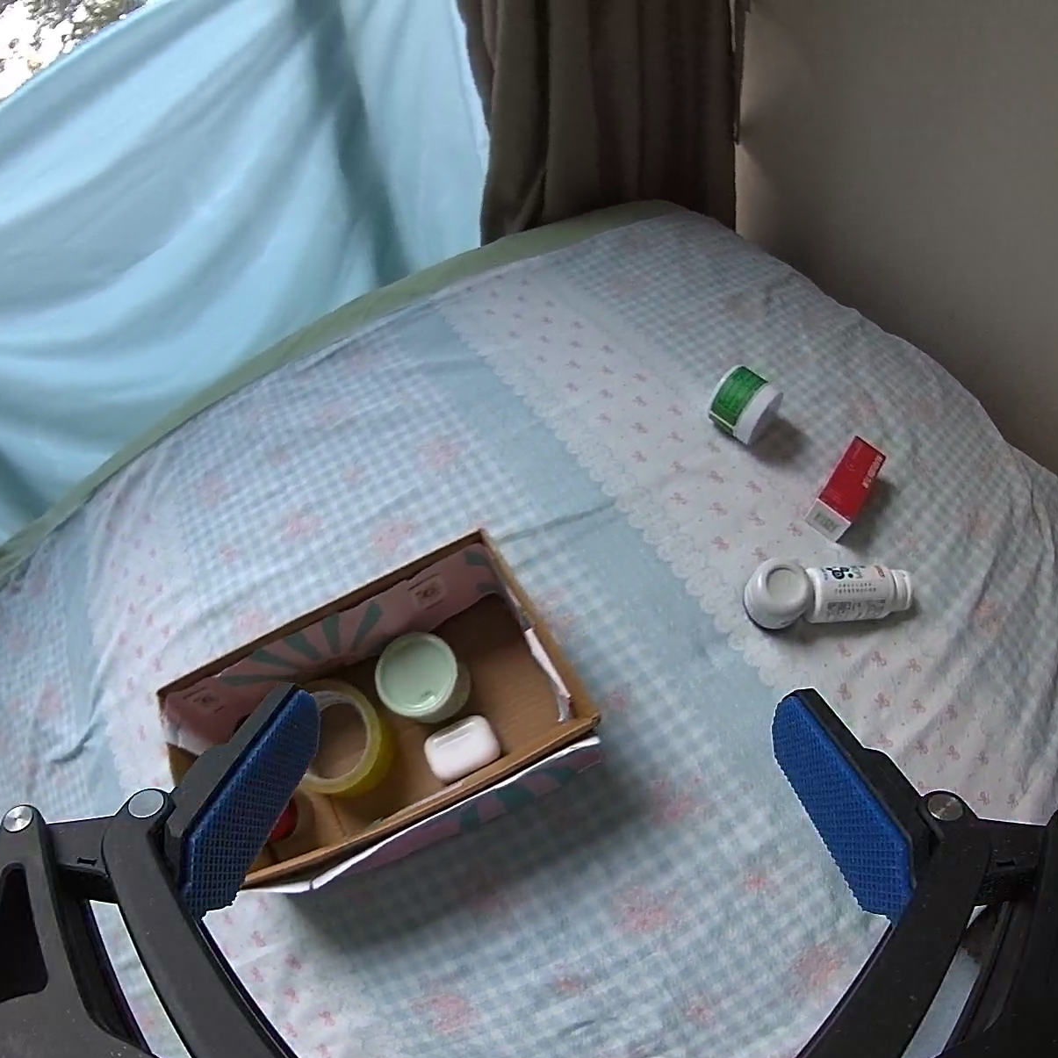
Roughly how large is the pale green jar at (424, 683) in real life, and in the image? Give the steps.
True size: about 7.4 cm
Endpoints: (390, 643), (451, 716)
Apparent size = sqrt((451 - 390)^2 + (716 - 643)^2) = 95 px
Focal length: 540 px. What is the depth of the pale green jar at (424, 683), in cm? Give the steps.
Depth = focal length * true size / apparent size = 540 * 7.4 / 95 = 42.1 cm
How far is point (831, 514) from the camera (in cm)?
45.1
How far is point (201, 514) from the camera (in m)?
0.542
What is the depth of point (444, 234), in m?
0.921
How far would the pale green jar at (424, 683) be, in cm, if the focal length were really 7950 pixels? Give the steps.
Depth = focal length * true size / apparent size = 7950 * 7.4 / 95 = 619.3 cm
